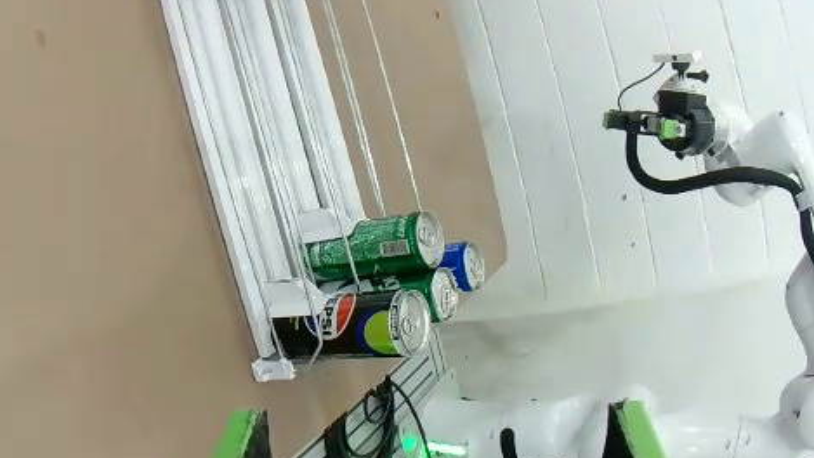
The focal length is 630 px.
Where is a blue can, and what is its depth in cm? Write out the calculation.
Location: (462, 255)
Edges: (462, 242), (462, 290)
Apparent size = 290 - 242 = 48 px
Real size ≈ 4.8 cm
Depth = focal length × real size / apparent size = 630 × 4.8 / 48 = 63.0 cm
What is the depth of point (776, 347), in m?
1.53
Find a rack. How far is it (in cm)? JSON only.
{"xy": [285, 189], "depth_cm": 60.4}
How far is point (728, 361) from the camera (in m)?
1.63
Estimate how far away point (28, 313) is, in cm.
37.9
